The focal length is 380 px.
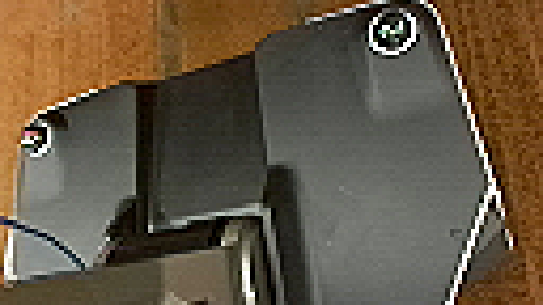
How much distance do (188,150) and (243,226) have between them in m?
0.201

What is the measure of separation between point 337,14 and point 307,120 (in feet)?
0.438

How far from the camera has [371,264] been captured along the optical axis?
377mm

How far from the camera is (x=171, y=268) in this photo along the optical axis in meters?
0.277

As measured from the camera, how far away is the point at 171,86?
0.592 meters

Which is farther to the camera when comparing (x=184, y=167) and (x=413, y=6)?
(x=184, y=167)

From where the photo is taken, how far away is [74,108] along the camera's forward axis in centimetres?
59.3

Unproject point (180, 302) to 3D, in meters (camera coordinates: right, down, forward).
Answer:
(-0.065, 0.108, 0.276)

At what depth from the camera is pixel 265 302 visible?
0.359m

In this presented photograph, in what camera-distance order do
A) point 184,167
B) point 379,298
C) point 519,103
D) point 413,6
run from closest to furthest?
point 379,298, point 413,6, point 184,167, point 519,103

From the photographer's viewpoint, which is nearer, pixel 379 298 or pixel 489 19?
pixel 379 298

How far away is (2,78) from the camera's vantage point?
1.064 metres

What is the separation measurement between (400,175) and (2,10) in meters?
1.221

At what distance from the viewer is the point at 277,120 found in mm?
458

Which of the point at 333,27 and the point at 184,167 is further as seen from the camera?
the point at 184,167

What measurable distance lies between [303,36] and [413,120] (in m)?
0.169

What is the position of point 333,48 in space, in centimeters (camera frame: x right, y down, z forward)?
(7.3, -12.3, 45.1)

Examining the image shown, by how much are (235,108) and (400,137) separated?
23.0cm

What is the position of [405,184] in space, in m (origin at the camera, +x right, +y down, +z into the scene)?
(0.138, 0.033, 0.391)

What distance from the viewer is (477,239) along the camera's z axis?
0.360 m

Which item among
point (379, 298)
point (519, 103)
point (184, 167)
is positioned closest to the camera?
point (379, 298)

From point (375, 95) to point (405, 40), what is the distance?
0.222ft

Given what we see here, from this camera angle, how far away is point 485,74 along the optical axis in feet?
2.099
